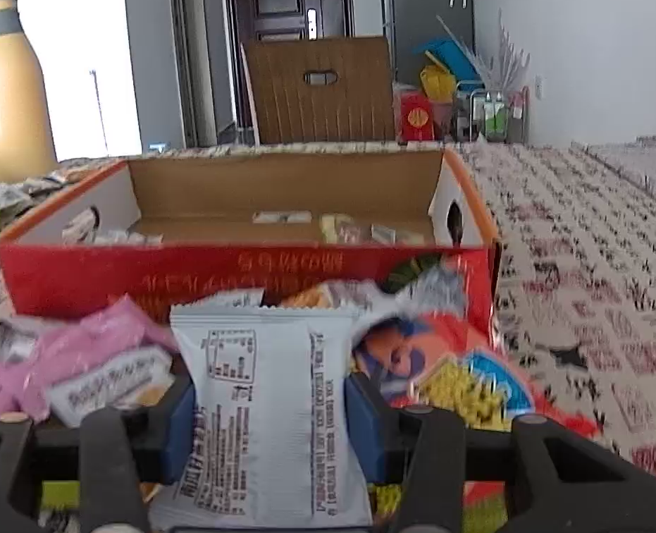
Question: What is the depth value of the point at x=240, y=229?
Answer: around 19.7 inches

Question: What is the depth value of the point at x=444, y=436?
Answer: around 3.4 inches

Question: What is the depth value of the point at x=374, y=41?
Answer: around 52.5 inches

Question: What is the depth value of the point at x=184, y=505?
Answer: around 4.2 inches

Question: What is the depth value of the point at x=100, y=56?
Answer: around 102.5 inches

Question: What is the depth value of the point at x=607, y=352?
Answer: around 11.6 inches

